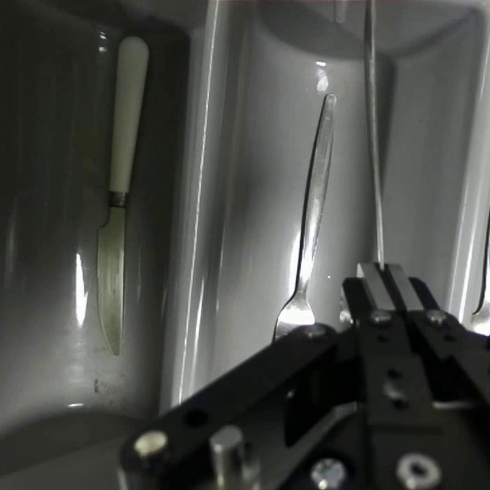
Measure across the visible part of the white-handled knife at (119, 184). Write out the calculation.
Actual span ≈ 19.0 cm
Edge pixels: (105, 337), (134, 36)
Span in pixels = √((134 − 105)² + (337 − 36)²) = 302 px
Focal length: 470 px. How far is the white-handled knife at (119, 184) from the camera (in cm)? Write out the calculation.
Distance from the camera = focal length × actual span / span in pixels = 470 × 19.0 / 302 = 29.6 cm
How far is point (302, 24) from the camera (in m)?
0.25
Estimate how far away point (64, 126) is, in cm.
27.8
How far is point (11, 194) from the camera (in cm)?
25.8
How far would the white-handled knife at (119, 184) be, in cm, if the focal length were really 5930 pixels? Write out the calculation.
Distance from the camera = focal length × actual span / span in pixels = 5930 × 19.0 / 302 = 373.1 cm
